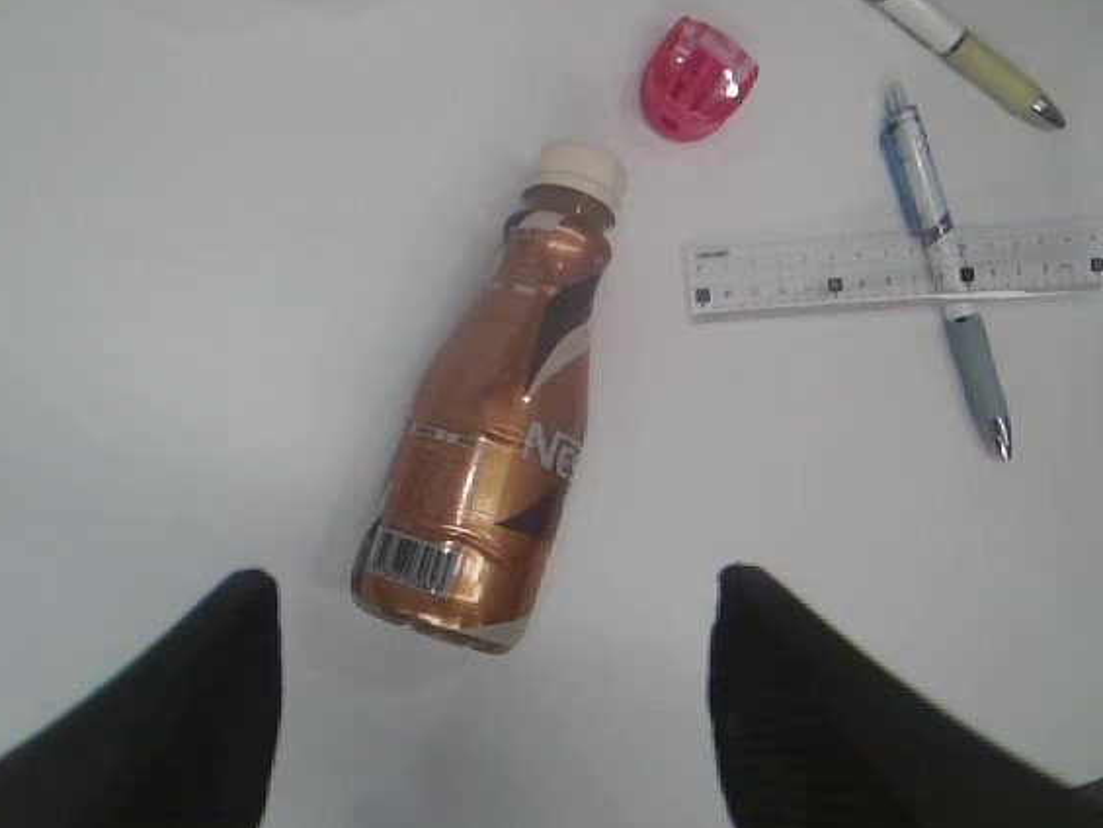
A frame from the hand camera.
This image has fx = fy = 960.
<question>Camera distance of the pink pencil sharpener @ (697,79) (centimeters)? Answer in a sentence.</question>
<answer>Looking through the camera, the pink pencil sharpener @ (697,79) is about 35.0 centimeters away.</answer>
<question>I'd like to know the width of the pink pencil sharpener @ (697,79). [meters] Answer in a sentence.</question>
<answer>To fit around the pink pencil sharpener @ (697,79), the fingers should spread 0.036 meters.</answer>
